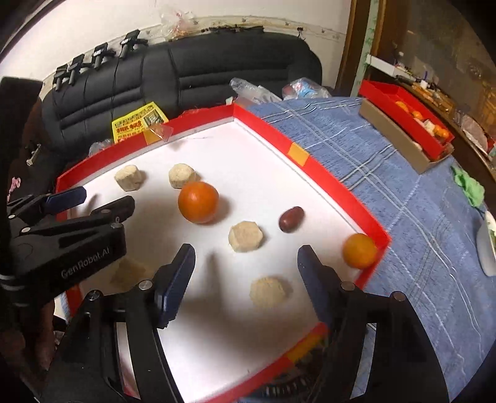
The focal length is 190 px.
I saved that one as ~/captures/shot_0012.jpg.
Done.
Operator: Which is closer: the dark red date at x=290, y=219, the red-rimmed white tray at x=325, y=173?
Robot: The dark red date
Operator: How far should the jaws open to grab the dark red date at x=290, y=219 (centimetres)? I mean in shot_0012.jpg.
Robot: 1.9cm
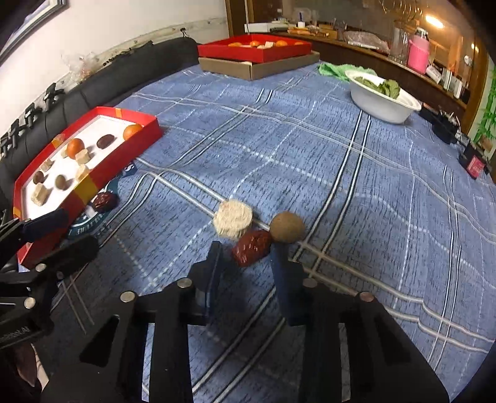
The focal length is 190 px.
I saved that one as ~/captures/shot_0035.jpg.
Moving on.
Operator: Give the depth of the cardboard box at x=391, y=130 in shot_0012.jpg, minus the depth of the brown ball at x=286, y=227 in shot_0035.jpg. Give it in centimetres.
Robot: 15.8cm
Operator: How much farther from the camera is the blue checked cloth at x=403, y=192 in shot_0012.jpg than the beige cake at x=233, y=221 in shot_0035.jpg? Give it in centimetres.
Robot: 8.5cm
